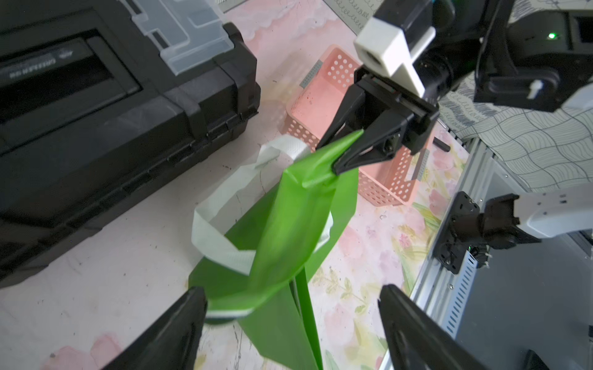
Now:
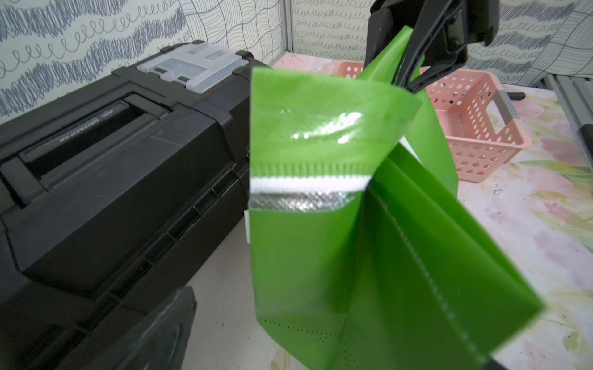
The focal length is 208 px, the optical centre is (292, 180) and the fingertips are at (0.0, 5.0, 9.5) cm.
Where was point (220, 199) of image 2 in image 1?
[172, 168]
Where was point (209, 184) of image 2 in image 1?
[165, 154]
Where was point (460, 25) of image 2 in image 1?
[396, 141]
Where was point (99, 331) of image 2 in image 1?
[55, 248]
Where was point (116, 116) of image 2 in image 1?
[75, 62]
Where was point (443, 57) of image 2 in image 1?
[380, 150]
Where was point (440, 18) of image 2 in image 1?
[383, 136]
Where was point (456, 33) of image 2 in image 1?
[392, 142]
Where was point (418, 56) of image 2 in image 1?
[359, 152]
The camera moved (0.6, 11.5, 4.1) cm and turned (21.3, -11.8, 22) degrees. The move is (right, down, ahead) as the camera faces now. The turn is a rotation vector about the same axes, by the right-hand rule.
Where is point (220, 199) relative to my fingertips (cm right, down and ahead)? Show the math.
Same point in image 1: (172, 168)
Lens distortion: small
Without the rotation = (172, 168) rotated by (-21.3, 11.8, -22) degrees = (235, 282)
Shift in y = 282 - 199 = 83 px
Pixels from centre = 282 - 180 = 102 px
Depth = (focal length * move down - pixels from centre * move ahead) / shift = (208 * 11.5 - 102 * 4.1) / 83 = (2392 - 418.2) / 83 = 1973.8 / 83 = 23.8 cm
Right of the camera = (x - centre x) * depth / focal length = (220 - 292) * 23.8 / 208 = -8.2 cm
Down from the camera = (y - centre y) * depth / focal length = (199 - 180) * 23.8 / 208 = 2.2 cm
Offset = (right, down, depth) - fingertips = (-8.2, 2.2, 23.8) - (0.0, 5.0, 9.5) = (-8.2, -2.8, 14.3) cm
Would closing now pinch that exact spot? no
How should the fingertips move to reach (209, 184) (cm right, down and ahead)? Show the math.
Same point in image 1: (165, 154)
Lens distortion: small
Without the rotation = (165, 154) rotated by (-21.3, 11.8, -22) degrees = (226, 270)
Shift in y = 270 - 184 = 86 px
Pixels from centre = 270 - 180 = 90 px
Depth = (focal length * move down - pixels from centre * move ahead) / shift = (208 * 11.5 - 90 * 4.1) / 86 = (2392 - 369) / 86 = 2023 / 86 = 23.5 cm
Right of the camera = (x - centre x) * depth / focal length = (209 - 292) * 23.5 / 208 = -9.4 cm
Down from the camera = (y - centre y) * depth / focal length = (184 - 180) * 23.5 / 208 = 0.5 cm
Offset = (right, down, depth) - fingertips = (-9.4, 0.5, 23.5) - (0.0, 5.0, 9.5) = (-9.4, -4.5, 14.0) cm
Would closing now pinch that exact spot? no
